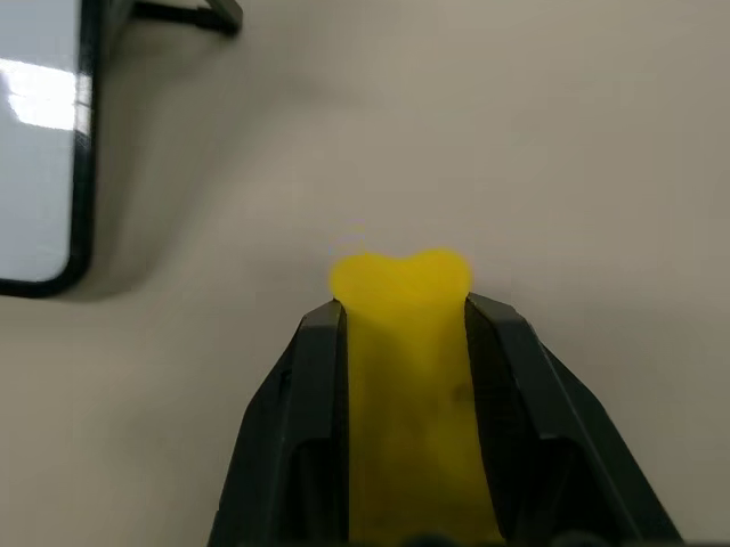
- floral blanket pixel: floral blanket not found
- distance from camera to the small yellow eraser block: 0.094 m
